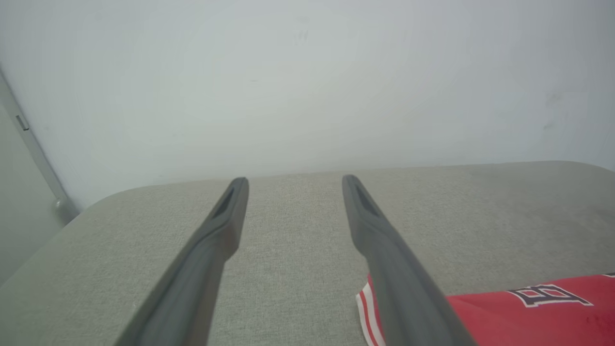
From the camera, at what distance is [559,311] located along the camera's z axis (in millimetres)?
197

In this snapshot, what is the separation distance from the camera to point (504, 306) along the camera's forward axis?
0.206m

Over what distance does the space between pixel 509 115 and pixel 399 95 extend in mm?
344

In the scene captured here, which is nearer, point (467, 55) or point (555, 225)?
point (555, 225)

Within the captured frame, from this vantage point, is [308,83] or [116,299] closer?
[116,299]

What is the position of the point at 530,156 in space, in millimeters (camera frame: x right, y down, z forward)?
(700, -52, 720)

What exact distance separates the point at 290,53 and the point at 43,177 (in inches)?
27.41

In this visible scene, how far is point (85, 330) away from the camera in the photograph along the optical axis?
0.701 feet

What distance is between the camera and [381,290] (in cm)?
6.9

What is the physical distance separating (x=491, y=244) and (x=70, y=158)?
897 mm

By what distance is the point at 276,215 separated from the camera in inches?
13.75

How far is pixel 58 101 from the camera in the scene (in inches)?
20.40

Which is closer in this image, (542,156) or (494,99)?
(494,99)

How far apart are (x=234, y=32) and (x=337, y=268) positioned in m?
0.493

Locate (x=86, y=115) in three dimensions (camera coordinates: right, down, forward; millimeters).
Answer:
(-522, -136, 541)

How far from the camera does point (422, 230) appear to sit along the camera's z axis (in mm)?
312

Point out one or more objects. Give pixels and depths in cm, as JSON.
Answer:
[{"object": "garment", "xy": [530, 309], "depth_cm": 20.1}]

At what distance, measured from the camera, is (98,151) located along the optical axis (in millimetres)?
587
